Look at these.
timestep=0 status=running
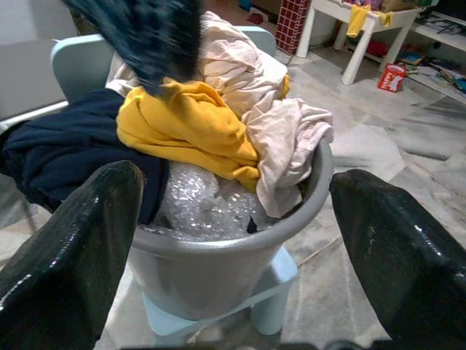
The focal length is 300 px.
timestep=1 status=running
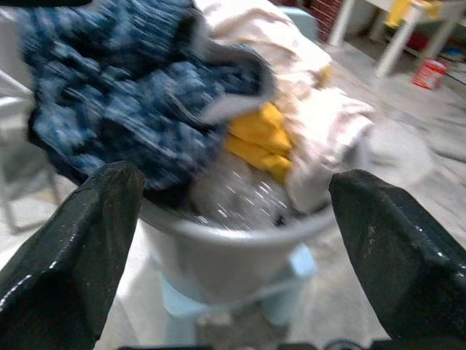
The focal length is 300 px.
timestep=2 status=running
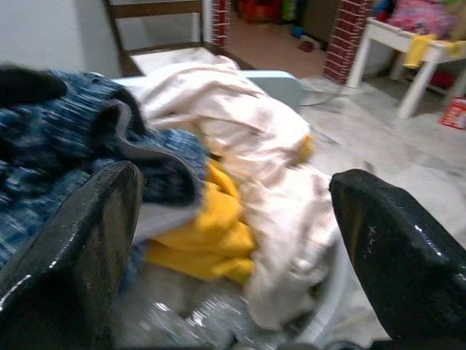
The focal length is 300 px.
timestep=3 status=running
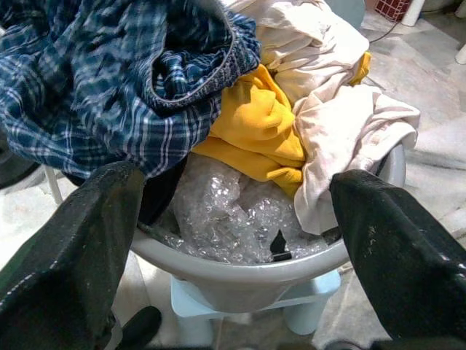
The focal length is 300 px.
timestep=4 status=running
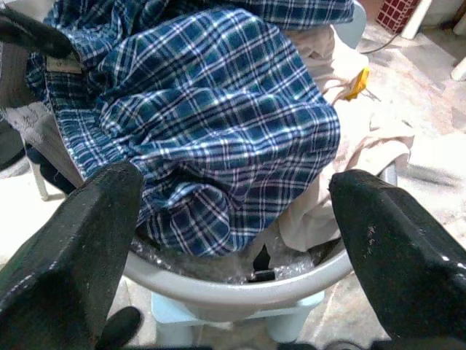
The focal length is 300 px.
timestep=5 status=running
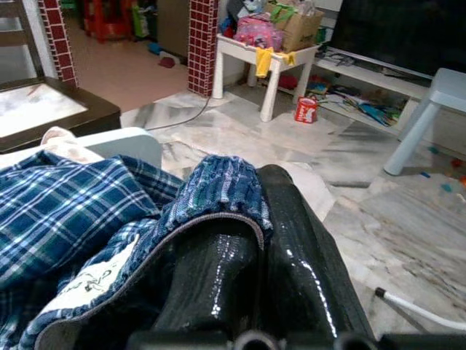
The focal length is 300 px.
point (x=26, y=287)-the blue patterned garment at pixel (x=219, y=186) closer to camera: the blue patterned garment at pixel (x=219, y=186)
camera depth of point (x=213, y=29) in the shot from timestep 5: 1719 mm
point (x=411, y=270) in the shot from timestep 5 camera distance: 1063 mm
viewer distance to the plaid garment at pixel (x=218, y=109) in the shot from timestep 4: 203 mm
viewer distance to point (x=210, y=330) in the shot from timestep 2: 244 mm
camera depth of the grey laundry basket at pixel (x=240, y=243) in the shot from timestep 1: 260 mm
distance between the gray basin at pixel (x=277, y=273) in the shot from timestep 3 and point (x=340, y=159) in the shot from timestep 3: 118 mm
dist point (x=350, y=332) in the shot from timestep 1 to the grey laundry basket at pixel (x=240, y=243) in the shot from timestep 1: 724 mm
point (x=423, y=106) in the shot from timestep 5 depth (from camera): 1508 mm
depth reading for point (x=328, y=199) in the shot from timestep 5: 1306 mm
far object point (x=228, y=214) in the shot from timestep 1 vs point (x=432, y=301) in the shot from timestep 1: point (x=228, y=214) in the shot from timestep 1
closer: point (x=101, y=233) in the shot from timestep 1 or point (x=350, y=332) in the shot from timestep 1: point (x=101, y=233) in the shot from timestep 1
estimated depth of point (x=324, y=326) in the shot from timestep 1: 800 mm
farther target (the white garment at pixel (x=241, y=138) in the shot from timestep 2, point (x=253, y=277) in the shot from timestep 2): the white garment at pixel (x=241, y=138) in the shot from timestep 2
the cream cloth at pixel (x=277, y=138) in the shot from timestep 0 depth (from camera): 374 mm
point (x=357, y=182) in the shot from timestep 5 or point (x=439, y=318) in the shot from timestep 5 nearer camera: point (x=439, y=318) in the shot from timestep 5
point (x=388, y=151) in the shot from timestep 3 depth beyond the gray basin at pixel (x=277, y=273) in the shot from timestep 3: 58 mm
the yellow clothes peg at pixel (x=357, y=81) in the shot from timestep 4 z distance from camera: 339 mm
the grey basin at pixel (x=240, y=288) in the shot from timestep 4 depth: 221 mm
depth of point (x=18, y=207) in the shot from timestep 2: 229 mm
